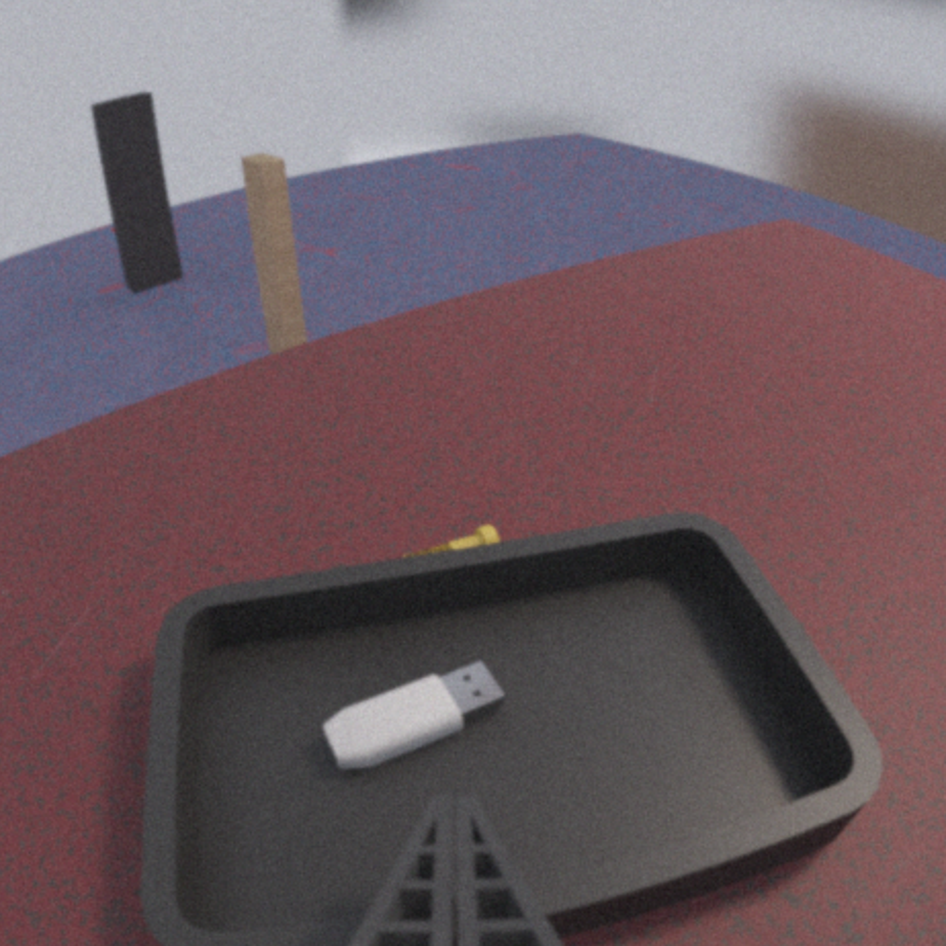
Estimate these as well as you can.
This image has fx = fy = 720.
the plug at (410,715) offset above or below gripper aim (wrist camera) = Up 0.9 cm
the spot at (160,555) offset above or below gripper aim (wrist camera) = Up 3.9 cm
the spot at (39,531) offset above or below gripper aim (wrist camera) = Up 4.5 cm
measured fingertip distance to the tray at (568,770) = 4.1 cm
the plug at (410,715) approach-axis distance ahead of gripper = 3.7 cm
